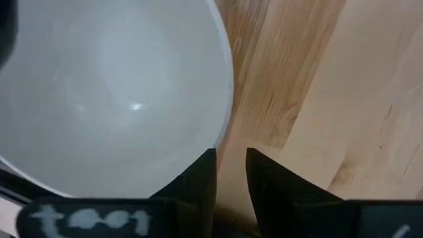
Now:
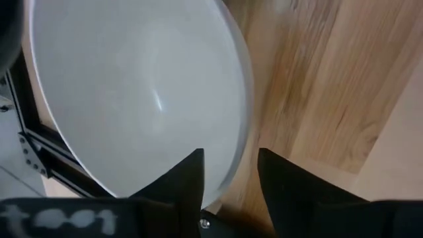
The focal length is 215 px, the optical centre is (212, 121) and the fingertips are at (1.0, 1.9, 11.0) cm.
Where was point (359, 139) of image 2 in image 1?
[283, 120]
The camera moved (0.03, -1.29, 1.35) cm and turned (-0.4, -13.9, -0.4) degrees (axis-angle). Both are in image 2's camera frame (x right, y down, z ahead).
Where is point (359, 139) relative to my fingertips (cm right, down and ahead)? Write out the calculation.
In image 1: (283, 120)
Lens distortion: small
Without the rotation = (283, 120) rotated by (0.4, 13.9, 0.4) degrees = (347, 119)
Shift in y = 119 - 139 = -20 px
Pixels from centre = 119 - 121 = -2 px
Depth = (focal length * move down - pixels from centre * move ahead) / shift = (215 * (-1.29) - (-2) * 1.35) / (-20) = (-277.35 - (-2.7)) / (-20) = -274.65 / (-20) = 13.7 cm
Right of the camera = (x - centre x) * depth / focal length = (359 - 212) * 13.7 / 215 = 9.4 cm
Down from the camera = (y - centre y) * depth / focal length = (139 - 121) * 13.7 / 215 = 1.1 cm
From the fingertips = (right, down, depth) - fingertips = (9.4, 1.1, 13.7) - (1.0, 1.9, 11.0) = (8.4, -0.8, 2.7) cm
Would closing now pinch that exact spot? no
